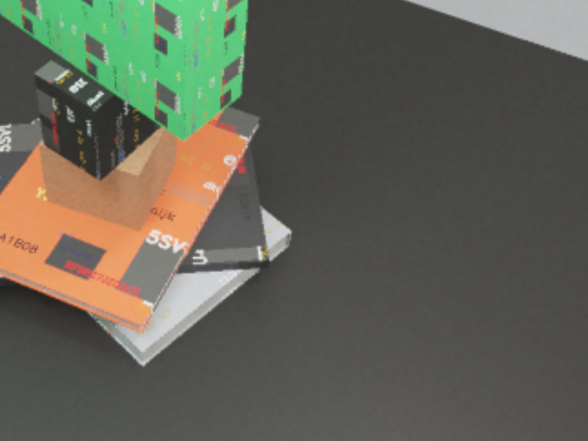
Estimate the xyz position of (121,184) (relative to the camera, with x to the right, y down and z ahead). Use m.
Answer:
(-0.135, -0.028, 0.800)

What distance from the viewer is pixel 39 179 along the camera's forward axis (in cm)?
86.4

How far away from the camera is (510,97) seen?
1.037 meters

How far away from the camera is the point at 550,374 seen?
849mm

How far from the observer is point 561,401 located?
835 mm

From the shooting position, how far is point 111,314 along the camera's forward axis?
31.39 inches

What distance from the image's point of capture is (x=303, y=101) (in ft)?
3.307

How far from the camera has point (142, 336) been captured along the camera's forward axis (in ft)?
2.653

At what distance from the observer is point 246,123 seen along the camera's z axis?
925 mm

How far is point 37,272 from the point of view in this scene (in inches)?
31.81

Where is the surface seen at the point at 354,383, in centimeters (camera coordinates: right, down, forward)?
(4.6, 12.6, 82.6)
